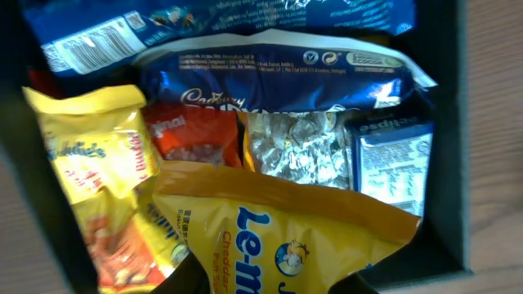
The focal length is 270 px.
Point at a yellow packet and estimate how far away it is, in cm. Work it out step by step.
Pixel: (280, 235)
Opposite edges: (169, 220), (379, 260)
Span in pixels = sqrt((379 - 169)**2 + (260 - 220)**2) = 214 px
Physical span ~ 5.2 cm
Depth = focal length * physical span / span in pixels = 270 * 5.2 / 214 = 6.6 cm
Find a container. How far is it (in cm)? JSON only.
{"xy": [433, 260], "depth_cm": 13.9}
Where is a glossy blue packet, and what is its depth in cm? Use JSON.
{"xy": [93, 33], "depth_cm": 11.3}
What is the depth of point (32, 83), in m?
0.125
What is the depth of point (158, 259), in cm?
12.1
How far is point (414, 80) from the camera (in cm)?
11.7
